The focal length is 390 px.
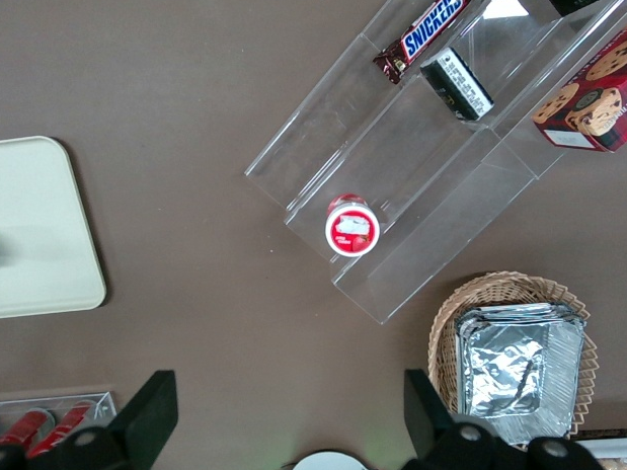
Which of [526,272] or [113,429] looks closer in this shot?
[113,429]

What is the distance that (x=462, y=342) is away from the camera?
53.2 cm

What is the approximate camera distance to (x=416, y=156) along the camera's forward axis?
51.6 cm

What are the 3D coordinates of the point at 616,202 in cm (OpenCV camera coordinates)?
(43.5, -4.7, 55.2)

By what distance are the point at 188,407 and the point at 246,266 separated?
285 millimetres

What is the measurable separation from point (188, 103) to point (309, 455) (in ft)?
2.02

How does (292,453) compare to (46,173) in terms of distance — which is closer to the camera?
(46,173)

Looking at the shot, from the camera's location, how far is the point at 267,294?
0.61 m

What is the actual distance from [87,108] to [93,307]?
0.990 ft

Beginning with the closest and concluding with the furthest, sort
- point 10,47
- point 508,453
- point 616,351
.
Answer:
point 508,453
point 10,47
point 616,351

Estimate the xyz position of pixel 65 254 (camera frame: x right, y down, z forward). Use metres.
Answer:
(-0.381, 0.030, 0.598)

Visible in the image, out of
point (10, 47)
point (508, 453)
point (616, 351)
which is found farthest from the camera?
point (616, 351)

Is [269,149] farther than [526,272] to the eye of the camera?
No

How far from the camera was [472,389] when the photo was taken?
56.0cm

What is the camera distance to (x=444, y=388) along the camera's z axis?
59.5 centimetres

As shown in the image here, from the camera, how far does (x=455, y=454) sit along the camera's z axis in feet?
0.28

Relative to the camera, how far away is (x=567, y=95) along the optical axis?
34.8 cm

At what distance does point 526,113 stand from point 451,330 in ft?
1.01

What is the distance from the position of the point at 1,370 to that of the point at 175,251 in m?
0.39

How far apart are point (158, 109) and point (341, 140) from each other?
25.6cm

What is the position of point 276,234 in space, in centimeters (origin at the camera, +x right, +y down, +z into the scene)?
(-5.6, -0.1, 58.2)

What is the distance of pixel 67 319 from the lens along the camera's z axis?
632mm

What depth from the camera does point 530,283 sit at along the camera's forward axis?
1.804 ft
